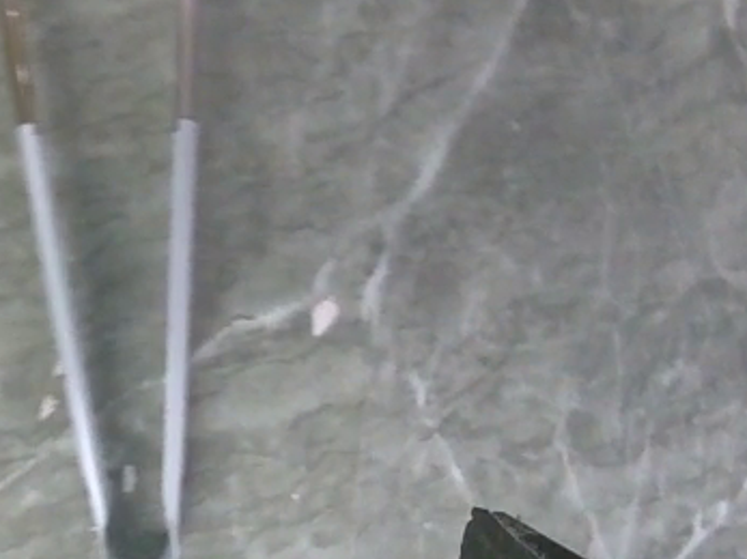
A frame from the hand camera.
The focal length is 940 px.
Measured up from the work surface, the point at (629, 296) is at 0.0 inches.
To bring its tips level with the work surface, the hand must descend 5.2 inches.
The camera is 11.0 inches above the work surface.
